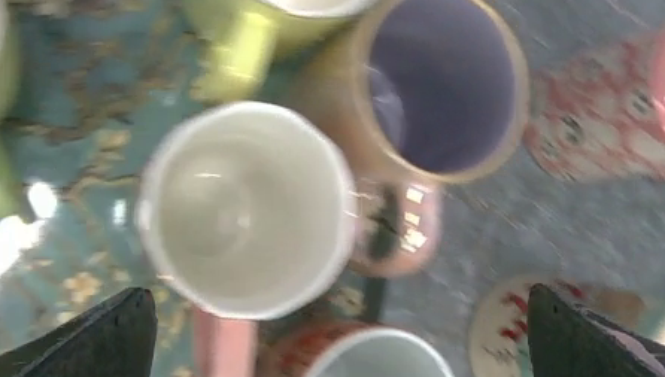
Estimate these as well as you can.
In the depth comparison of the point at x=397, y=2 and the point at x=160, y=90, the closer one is the point at x=397, y=2.
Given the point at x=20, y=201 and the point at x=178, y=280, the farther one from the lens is the point at x=20, y=201.
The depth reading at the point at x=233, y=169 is 32.8 centimetres.
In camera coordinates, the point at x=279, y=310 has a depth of 24.6 centimetres.
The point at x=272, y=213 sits 32.2 centimetres from the camera.
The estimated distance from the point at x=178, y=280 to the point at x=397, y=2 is 14.5 centimetres.
